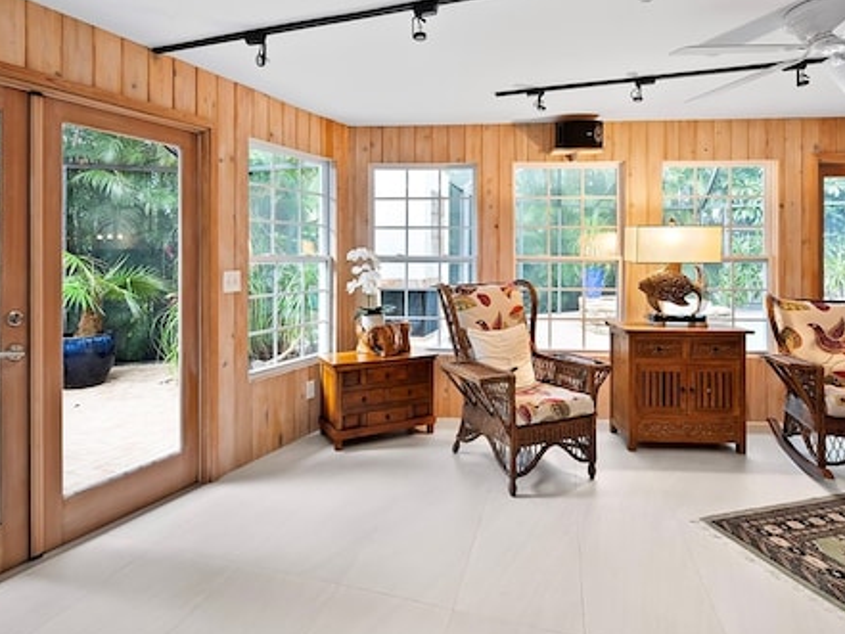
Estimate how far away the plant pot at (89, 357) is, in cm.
269.1
